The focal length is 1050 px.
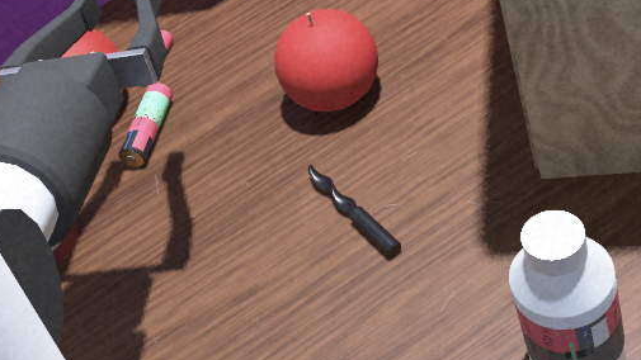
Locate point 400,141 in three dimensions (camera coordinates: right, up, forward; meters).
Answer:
(0.055, 0.027, 0.725)

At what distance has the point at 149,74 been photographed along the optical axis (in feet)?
1.971

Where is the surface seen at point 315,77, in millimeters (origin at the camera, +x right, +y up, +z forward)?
(-4, 70, 717)

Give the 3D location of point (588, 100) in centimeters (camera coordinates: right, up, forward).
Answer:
(15.5, 4.6, 61.1)

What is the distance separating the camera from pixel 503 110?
71.6 centimetres

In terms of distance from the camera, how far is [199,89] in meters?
0.823

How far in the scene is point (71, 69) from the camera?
581mm

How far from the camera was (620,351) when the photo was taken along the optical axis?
0.557m

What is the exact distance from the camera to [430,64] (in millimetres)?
767

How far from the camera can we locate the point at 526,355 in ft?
1.938

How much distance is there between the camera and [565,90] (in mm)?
607

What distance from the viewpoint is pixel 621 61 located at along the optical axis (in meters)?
0.584
